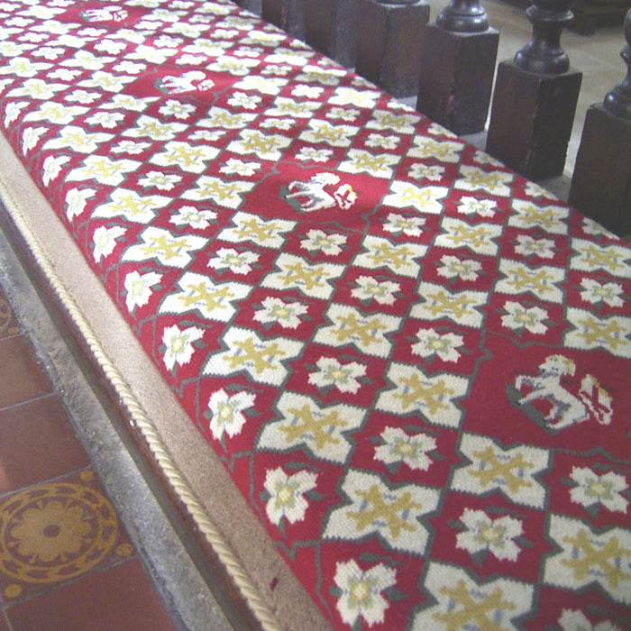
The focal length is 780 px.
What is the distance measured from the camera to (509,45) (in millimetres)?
3070

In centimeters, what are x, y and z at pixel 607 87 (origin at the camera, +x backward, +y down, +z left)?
(-264, -77, -99)

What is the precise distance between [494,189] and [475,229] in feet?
0.59

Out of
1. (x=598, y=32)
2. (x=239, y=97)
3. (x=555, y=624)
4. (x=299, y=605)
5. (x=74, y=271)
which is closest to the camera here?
(x=555, y=624)

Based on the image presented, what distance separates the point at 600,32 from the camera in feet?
11.7

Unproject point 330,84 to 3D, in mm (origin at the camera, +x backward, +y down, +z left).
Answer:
(-2146, -638, -41)

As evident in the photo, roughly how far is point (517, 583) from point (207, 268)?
77 centimetres

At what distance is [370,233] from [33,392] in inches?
30.9

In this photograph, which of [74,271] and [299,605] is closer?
[299,605]

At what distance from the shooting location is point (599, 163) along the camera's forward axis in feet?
5.16

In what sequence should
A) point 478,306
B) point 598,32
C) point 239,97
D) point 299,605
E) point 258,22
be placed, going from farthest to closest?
point 598,32 → point 258,22 → point 239,97 → point 478,306 → point 299,605

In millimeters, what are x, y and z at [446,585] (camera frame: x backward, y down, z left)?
(-896, 311, -151)

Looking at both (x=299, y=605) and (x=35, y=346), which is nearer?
(x=299, y=605)

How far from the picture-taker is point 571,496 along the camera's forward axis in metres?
1.00

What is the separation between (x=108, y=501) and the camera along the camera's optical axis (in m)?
1.41

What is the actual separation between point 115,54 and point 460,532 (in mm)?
1861

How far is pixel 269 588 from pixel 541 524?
0.39 metres

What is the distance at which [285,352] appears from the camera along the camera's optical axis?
4.00ft

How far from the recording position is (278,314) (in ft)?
4.26

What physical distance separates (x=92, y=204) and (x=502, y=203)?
0.85 meters

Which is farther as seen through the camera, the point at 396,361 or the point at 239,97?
the point at 239,97

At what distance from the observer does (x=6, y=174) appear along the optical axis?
2.14 meters

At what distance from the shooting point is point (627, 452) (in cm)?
106
